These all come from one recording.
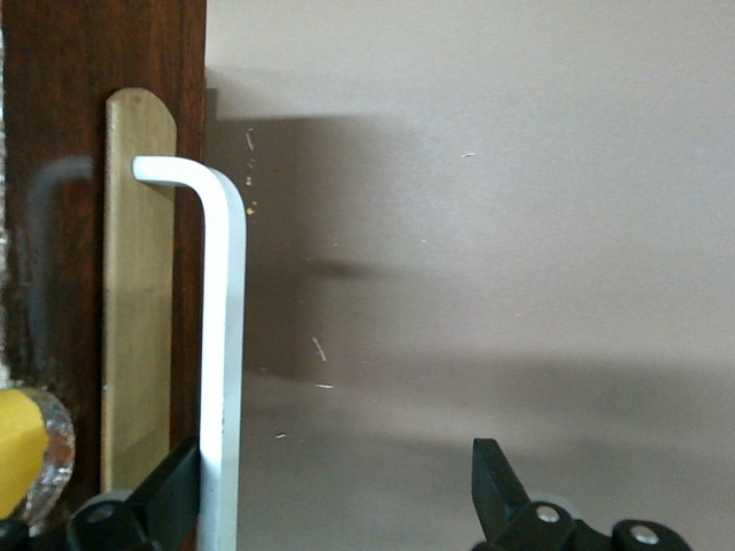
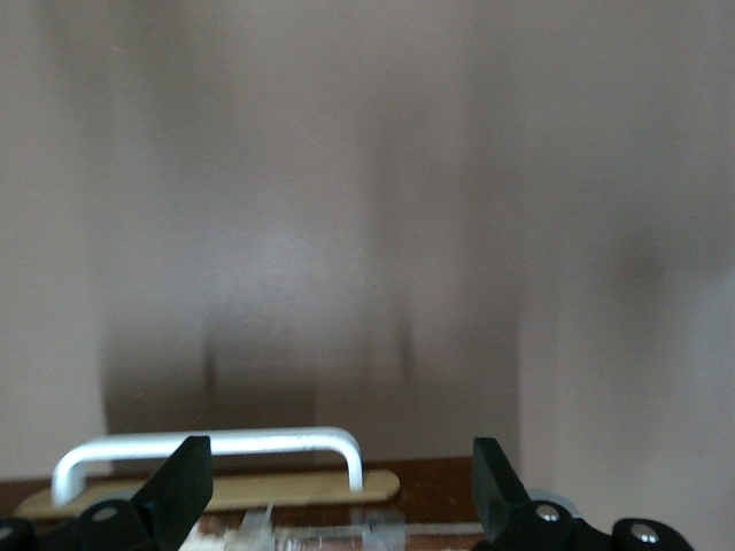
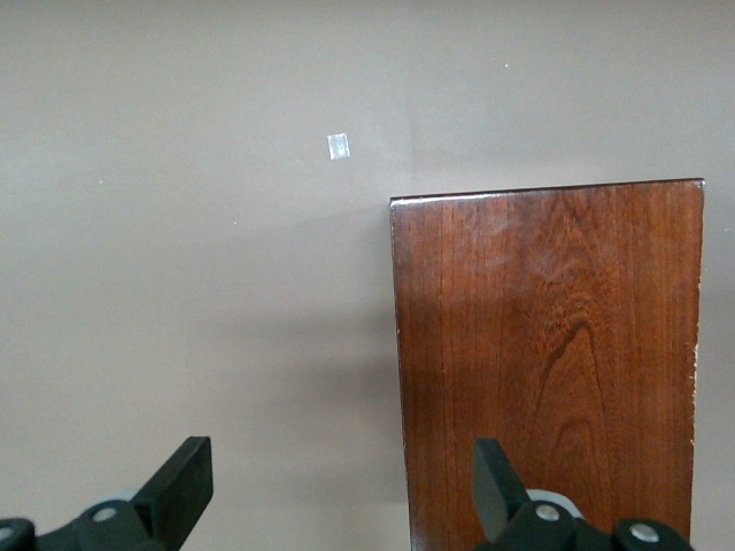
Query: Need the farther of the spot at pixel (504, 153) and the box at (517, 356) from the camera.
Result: The more distant is the spot at pixel (504, 153).
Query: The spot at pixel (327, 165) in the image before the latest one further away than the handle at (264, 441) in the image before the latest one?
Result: Yes.
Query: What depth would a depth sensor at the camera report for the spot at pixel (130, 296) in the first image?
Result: Its depth is about 14.2 centimetres.
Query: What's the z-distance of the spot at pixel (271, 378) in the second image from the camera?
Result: About 37.7 centimetres.
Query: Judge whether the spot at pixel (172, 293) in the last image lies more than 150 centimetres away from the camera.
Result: No.
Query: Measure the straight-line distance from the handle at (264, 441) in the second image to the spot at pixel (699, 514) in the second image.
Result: 40.2 centimetres
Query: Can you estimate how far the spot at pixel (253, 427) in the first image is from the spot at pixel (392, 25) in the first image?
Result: About 26.7 centimetres apart.
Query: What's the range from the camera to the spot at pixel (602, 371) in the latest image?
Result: Somewhere near 38.2 centimetres.
